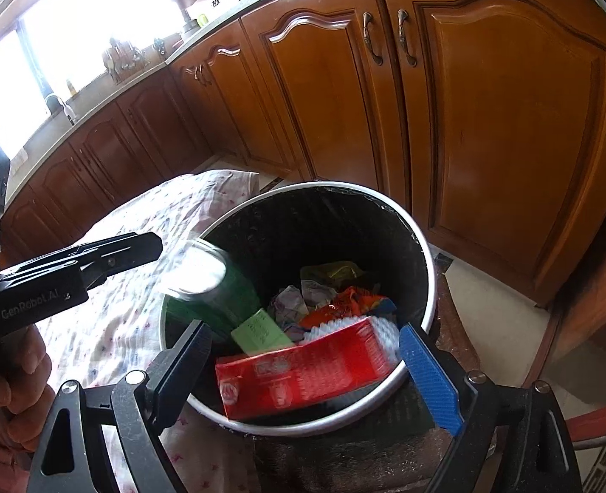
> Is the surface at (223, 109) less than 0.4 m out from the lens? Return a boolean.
False
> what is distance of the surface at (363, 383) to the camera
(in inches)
4.3 in
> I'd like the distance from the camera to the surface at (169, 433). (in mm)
131 mm
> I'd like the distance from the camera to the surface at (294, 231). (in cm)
24.4 cm
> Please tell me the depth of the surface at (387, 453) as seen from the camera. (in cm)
21.7 cm
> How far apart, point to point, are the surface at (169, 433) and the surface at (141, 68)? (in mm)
1892 mm
